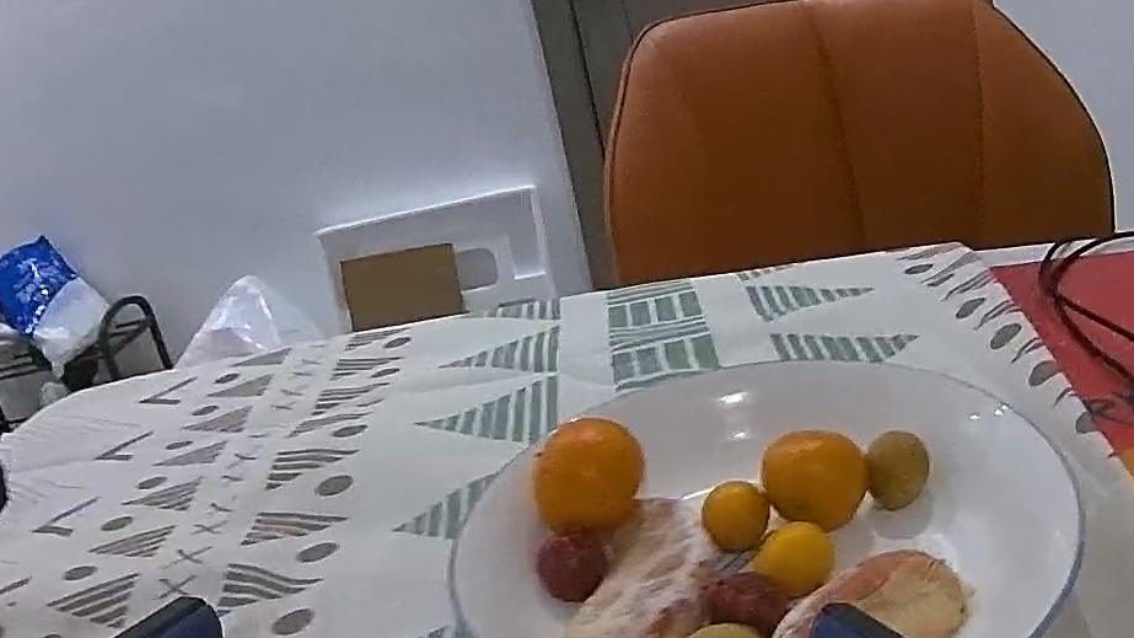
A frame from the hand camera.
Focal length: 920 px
(1) Can you estimate how wide the smaller orange fruit seen at [589, 471] actually is, in centimetres? Number only.
Solution: 4
(2) Looking at this photo, is the smaller orange fruit seen at [589, 471] or the white plate seen at [998, 510] farther from where the picture was taken?
Solution: smaller orange fruit
(3) I need the actual distance from the white plate seen at [998, 510] to the smaller orange fruit seen at [589, 471], not the on-screen one. Use centimetres. Number only.
Solution: 15
